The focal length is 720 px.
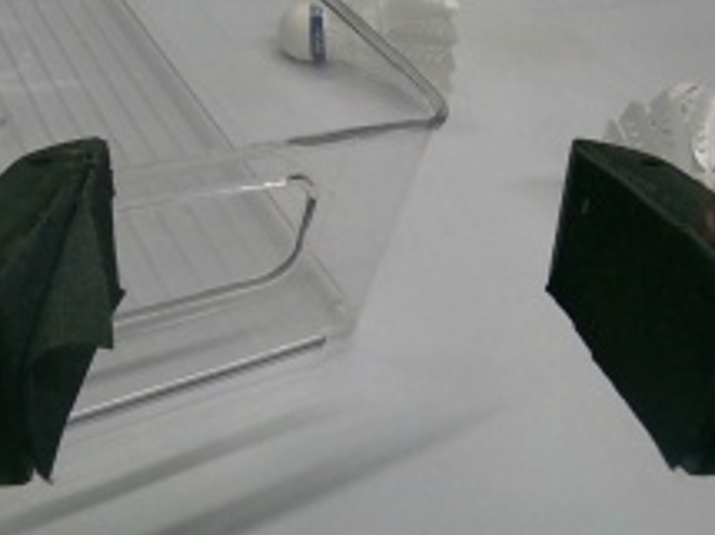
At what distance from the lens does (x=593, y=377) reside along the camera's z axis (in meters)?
0.231

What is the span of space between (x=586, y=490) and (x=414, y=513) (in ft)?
0.168

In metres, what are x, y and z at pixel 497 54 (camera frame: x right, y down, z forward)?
(0.075, -0.116, 0.394)

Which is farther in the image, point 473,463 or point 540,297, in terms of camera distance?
point 540,297

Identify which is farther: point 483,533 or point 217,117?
point 217,117

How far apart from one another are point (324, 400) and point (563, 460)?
0.068 metres

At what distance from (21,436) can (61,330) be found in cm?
1.4

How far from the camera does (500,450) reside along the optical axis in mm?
200

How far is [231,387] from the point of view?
0.622 feet

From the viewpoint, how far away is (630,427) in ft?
0.721

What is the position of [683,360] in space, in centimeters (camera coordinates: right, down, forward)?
(3.7, 1.1, 8.6)

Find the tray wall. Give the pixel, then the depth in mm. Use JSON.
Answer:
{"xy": [364, 194], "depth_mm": 169}

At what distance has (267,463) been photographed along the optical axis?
0.580 feet

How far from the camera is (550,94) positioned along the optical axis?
0.373 metres

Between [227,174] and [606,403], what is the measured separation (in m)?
0.143

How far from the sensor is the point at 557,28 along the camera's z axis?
0.443 metres

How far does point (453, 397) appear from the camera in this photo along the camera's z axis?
209 millimetres

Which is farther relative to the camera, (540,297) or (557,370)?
(540,297)
